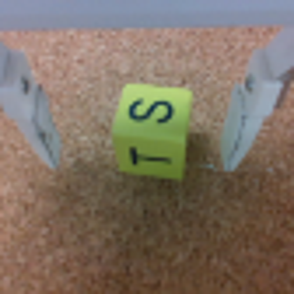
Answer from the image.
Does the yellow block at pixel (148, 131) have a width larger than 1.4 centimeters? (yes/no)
Yes

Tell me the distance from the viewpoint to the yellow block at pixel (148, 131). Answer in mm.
Approximately 159 millimeters.

